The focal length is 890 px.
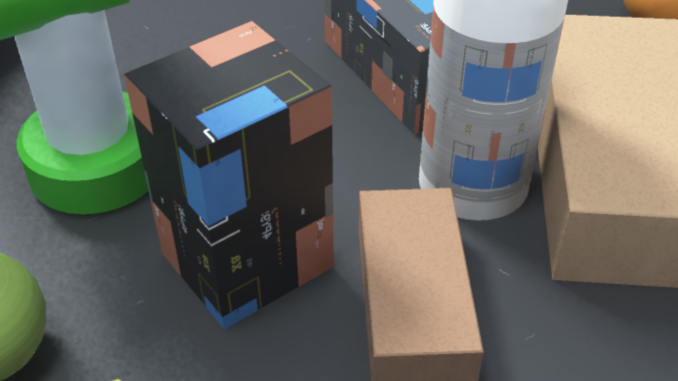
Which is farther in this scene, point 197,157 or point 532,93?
point 532,93

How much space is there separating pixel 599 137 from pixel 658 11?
0.575ft

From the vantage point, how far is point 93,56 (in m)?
0.47

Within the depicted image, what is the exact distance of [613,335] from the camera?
46.0 centimetres

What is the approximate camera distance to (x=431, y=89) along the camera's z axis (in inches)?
18.94

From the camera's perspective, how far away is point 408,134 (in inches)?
22.61

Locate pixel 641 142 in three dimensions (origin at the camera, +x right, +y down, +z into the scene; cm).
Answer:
(16.4, -2.6, 48.5)

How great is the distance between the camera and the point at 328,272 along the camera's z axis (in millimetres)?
491

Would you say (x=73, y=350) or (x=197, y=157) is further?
(x=73, y=350)

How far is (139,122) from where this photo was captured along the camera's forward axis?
42.6 cm

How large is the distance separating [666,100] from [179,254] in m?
0.29

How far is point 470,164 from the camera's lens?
1.609 feet

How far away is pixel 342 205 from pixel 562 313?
141 mm

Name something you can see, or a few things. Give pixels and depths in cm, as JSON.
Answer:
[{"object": "box", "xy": [237, 167], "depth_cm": 39.7}]

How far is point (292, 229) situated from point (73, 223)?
0.15 meters

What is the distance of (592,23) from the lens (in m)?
0.57

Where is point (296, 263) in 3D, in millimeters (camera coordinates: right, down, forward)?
(-22, 39, 469)
